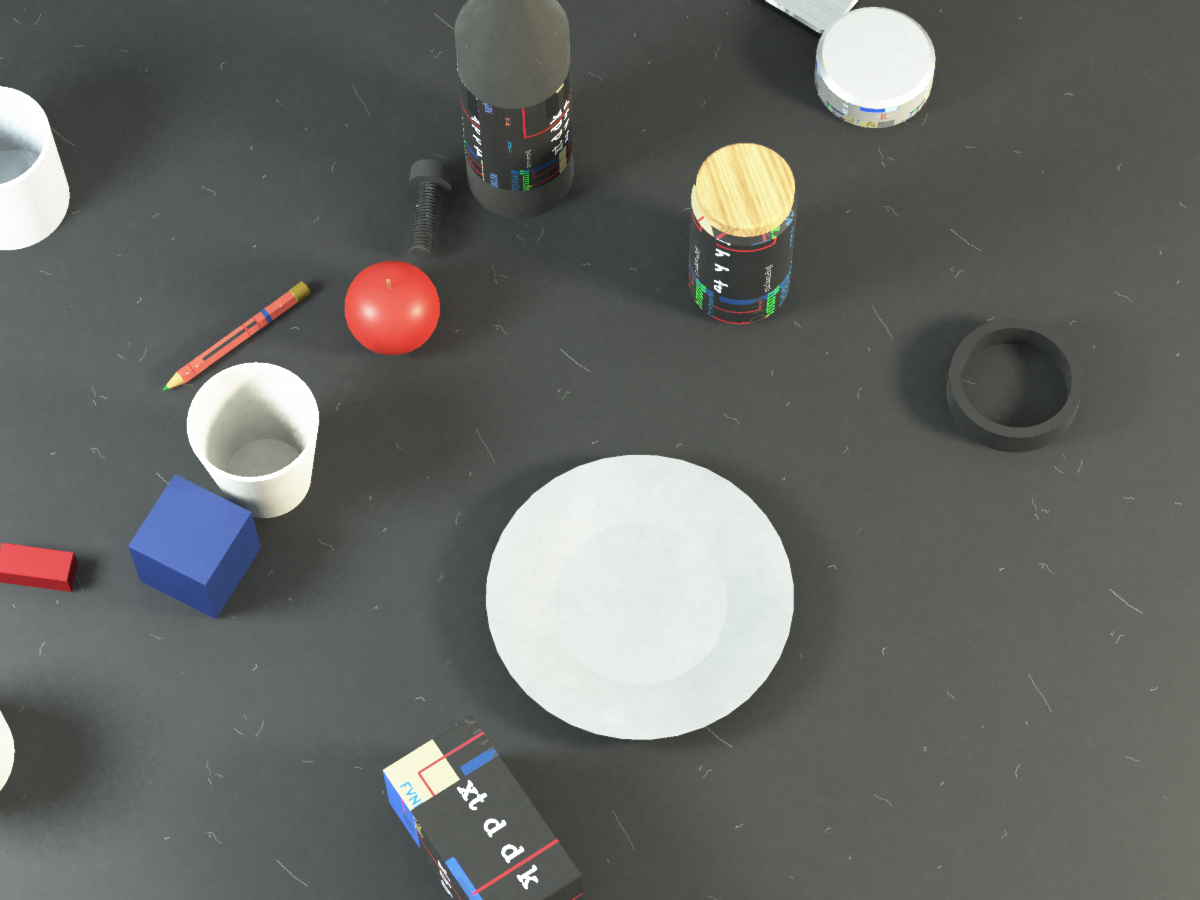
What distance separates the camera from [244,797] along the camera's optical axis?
6.848 ft

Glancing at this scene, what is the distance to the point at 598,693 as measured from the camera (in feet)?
6.91

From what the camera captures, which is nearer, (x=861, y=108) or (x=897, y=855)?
(x=897, y=855)

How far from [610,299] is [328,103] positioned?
0.849ft

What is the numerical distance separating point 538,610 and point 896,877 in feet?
0.97

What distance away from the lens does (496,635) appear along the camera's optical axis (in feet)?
6.93

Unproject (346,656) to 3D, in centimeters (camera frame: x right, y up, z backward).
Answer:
(-16.9, -13.7, -212.8)

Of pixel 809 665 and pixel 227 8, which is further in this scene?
pixel 227 8

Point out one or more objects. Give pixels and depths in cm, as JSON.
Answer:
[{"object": "block", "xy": [37, 567], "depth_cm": 213.6}, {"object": "cup", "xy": [256, 436], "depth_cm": 218.8}]

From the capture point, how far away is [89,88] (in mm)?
2316

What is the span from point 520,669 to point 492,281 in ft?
0.98

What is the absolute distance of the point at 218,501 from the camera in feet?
6.93

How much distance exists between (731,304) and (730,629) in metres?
0.23

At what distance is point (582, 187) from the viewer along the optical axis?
227.8 cm

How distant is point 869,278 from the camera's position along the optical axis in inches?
88.41

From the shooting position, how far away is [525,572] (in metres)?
2.14

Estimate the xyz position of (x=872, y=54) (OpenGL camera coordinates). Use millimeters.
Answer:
(194, 282, -2282)
